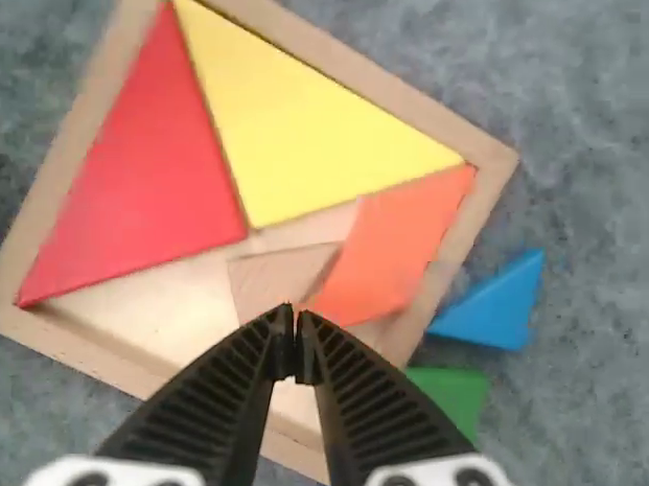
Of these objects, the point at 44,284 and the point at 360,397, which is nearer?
the point at 360,397

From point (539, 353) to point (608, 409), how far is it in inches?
1.34

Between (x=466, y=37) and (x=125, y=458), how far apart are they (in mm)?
142

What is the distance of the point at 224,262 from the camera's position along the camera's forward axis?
0.14 metres

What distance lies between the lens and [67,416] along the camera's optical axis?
145 millimetres

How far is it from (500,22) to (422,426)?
0.12 metres

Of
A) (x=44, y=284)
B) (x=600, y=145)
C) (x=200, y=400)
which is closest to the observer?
(x=200, y=400)

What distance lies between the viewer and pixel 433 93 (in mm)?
148

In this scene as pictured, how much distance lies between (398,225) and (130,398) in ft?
0.32

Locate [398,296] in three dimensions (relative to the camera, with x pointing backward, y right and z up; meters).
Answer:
(-0.145, 0.023, -0.016)

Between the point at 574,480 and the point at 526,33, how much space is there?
0.15 metres

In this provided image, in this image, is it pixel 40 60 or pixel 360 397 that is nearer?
pixel 360 397

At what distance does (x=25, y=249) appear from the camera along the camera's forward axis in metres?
0.13

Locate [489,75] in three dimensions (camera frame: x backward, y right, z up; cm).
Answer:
(-14.9, 5.1, 5.2)

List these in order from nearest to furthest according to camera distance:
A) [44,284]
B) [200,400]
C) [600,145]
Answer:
[200,400] < [44,284] < [600,145]

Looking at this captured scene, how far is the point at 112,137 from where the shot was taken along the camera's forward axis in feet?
0.43

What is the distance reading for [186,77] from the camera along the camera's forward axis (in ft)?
0.44

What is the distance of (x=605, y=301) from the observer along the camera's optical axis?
163mm

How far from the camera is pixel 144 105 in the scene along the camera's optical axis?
0.433 ft

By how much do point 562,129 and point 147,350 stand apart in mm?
147

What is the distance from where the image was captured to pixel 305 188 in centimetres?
13.8

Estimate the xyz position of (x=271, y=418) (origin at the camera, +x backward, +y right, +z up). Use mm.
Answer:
(-146, -16, -54)
